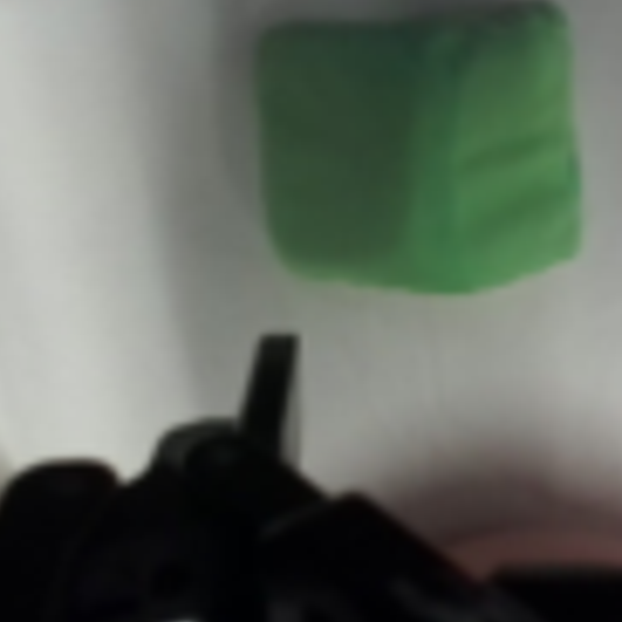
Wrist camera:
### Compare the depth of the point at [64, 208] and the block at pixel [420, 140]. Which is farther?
The point at [64, 208].

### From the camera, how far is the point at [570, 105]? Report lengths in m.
About 0.245 m.

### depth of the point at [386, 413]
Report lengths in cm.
About 28.8 cm.

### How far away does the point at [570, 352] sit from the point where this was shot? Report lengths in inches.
About 11.0 in.

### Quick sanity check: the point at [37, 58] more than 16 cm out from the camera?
Yep.

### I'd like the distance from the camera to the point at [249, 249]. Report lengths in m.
About 0.273 m.

